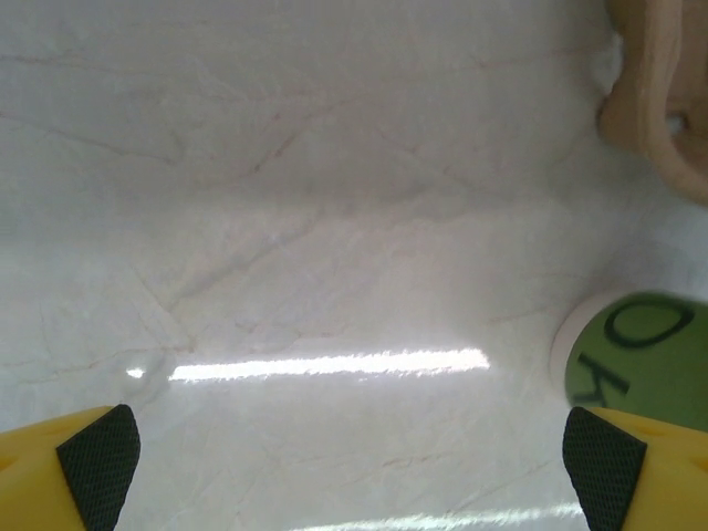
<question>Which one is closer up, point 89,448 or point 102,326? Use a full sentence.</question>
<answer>Of point 89,448 and point 102,326, the camera is closer to point 89,448.</answer>
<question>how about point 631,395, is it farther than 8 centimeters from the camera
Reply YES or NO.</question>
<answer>YES</answer>
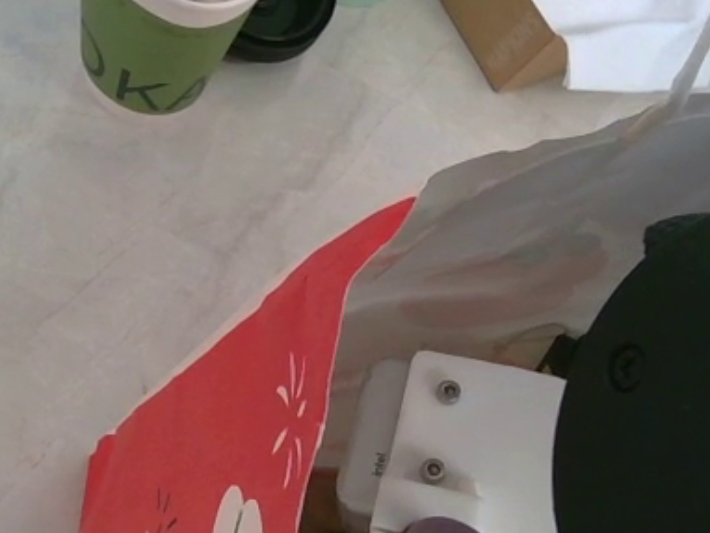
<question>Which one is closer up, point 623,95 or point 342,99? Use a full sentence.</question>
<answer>Of point 623,95 and point 342,99, the camera is closer to point 342,99.</answer>
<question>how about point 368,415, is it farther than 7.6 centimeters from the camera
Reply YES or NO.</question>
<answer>YES</answer>
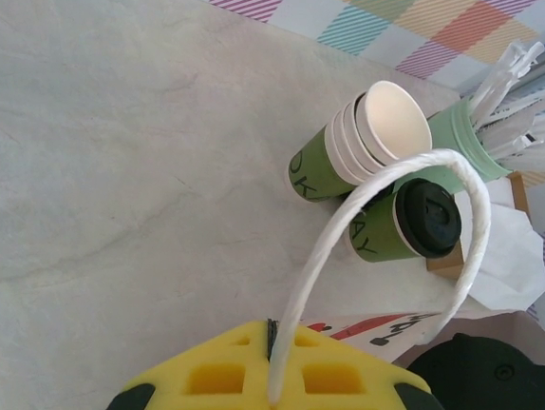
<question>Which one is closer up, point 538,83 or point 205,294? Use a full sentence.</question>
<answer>Of point 538,83 and point 205,294, the camera is closer to point 205,294.</answer>
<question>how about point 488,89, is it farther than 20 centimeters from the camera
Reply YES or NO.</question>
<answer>YES</answer>
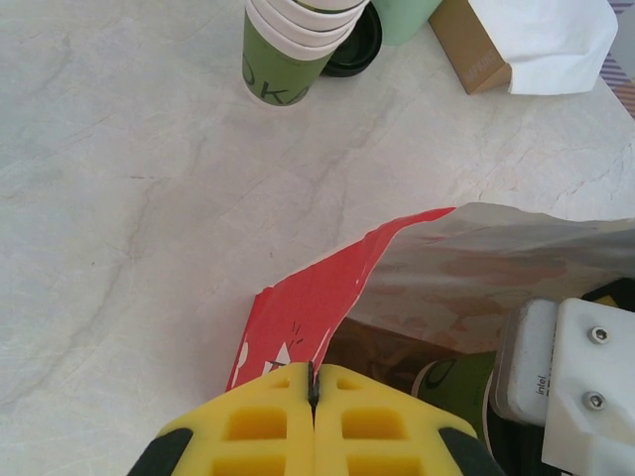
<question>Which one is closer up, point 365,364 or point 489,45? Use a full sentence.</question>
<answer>Of point 365,364 and point 489,45, the camera is closer to point 365,364.</answer>
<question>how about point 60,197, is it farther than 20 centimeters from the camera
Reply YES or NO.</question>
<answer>YES</answer>
